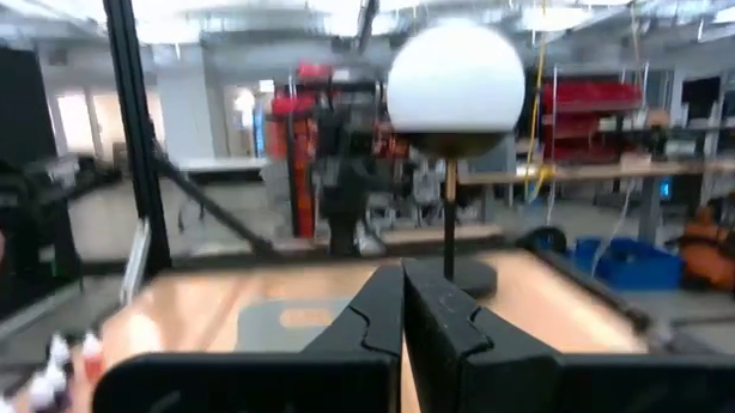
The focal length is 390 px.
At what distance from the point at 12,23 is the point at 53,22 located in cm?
36.6

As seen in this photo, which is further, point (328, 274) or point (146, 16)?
point (146, 16)

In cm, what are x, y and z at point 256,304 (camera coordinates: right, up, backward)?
(-12.0, -10.6, -42.1)

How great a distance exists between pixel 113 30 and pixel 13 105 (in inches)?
87.60

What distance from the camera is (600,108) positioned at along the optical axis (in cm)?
393.9

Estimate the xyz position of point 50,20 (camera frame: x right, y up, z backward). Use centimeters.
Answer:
(-324.8, 190.3, -393.8)

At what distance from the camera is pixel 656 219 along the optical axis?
2.745 metres

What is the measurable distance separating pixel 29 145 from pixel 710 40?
247.64 inches

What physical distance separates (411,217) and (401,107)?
1.903 meters

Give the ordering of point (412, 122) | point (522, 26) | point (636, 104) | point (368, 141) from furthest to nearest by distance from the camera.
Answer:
point (522, 26), point (636, 104), point (368, 141), point (412, 122)

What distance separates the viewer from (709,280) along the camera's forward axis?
2323mm

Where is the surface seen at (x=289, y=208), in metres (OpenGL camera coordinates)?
(-0.539, -0.017, -2.679)

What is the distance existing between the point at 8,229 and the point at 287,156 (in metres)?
1.927

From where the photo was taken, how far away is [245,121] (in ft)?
15.072

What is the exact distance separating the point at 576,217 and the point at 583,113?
1.083 metres

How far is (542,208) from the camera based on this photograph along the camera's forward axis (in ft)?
12.385

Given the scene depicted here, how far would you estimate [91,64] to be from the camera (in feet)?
13.481

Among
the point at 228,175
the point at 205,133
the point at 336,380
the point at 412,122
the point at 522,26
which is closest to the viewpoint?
the point at 336,380

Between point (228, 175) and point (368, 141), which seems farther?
point (228, 175)

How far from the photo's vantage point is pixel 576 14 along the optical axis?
4288 mm

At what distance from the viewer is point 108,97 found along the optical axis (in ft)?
13.663

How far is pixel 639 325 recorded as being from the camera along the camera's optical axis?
483mm

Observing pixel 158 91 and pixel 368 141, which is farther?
pixel 158 91
